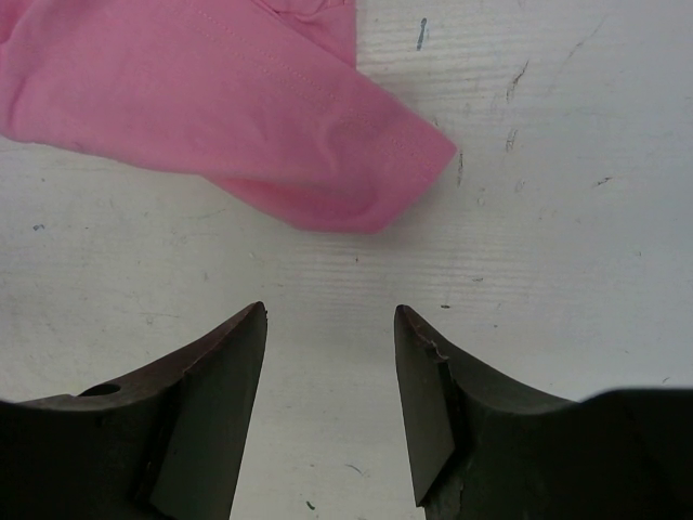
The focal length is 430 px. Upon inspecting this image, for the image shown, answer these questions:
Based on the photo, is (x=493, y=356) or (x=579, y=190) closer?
(x=579, y=190)

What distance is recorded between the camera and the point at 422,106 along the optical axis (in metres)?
0.187

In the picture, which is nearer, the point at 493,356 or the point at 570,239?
the point at 570,239

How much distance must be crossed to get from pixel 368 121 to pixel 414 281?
80 millimetres

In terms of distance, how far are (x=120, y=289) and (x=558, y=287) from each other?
233mm

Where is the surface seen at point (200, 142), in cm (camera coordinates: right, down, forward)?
(-6.6, -5.6, 19.1)

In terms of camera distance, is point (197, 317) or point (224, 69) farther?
point (197, 317)

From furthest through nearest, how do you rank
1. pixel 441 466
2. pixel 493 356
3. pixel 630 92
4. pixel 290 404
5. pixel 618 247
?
pixel 290 404 → pixel 493 356 → pixel 618 247 → pixel 630 92 → pixel 441 466

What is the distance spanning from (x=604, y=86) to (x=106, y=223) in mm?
247

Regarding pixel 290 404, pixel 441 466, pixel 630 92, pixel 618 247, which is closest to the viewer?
pixel 441 466

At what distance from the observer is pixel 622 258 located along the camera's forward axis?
0.655 ft

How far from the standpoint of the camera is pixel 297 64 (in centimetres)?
18.6

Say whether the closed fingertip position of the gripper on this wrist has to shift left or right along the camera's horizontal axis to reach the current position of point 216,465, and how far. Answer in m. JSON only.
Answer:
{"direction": "left", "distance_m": 0.023}

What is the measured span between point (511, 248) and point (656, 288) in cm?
7.3

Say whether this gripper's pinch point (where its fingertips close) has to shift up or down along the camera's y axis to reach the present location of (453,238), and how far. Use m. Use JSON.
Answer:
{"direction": "up", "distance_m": 0.030}

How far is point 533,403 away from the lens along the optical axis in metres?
0.067

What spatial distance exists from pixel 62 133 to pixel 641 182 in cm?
26.5

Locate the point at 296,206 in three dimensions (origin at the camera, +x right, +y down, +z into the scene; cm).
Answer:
(-2.3, -2.7, 19.2)

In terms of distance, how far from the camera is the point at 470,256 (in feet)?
0.681

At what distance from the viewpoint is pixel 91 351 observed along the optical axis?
0.255 metres

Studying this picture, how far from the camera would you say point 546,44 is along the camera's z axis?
174mm

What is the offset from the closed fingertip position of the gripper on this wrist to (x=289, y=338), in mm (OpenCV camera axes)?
(-25, 23, 86)

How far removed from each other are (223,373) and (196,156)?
0.404 feet

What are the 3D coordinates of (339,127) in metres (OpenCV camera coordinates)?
(-0.003, -0.063, 0.192)

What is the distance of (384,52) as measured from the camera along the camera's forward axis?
182 mm

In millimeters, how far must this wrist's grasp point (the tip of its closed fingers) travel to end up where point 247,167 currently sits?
77

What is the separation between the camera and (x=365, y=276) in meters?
0.218
